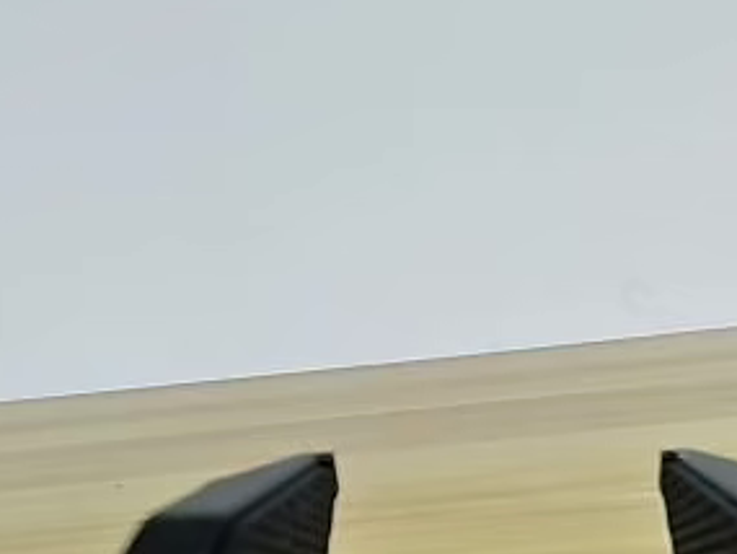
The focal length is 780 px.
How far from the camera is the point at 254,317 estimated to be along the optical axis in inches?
22.35

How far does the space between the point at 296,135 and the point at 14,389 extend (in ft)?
0.906

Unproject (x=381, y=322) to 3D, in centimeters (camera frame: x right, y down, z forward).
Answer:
(0.9, 3.2, 56.4)

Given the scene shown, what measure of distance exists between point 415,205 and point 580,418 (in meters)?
0.188

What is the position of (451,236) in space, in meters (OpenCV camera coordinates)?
(0.058, -0.027, 0.555)

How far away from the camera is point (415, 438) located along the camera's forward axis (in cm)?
45.4

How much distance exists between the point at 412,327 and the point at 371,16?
198mm

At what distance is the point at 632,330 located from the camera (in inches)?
21.98

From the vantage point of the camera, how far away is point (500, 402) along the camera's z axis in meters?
0.492

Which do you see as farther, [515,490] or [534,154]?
[534,154]

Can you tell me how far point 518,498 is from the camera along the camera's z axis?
342 millimetres

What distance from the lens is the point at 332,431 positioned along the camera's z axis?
0.487m

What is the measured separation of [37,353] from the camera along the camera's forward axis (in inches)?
22.80

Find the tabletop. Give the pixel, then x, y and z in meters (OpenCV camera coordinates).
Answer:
(466,425), at (0.059, 0.089, 0.463)

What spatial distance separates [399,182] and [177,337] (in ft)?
0.626

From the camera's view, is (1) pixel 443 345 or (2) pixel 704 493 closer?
(2) pixel 704 493

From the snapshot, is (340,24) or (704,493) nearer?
(704,493)

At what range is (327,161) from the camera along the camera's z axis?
1.800 feet
